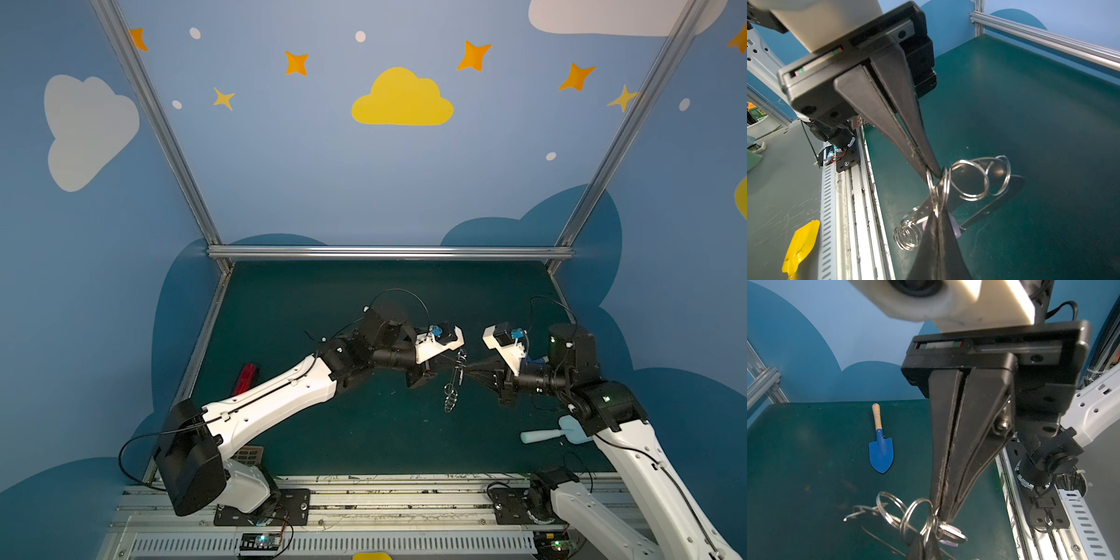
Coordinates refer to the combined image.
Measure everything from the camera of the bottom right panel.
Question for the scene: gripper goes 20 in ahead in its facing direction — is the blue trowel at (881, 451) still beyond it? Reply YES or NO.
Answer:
NO
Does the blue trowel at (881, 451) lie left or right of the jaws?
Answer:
Left
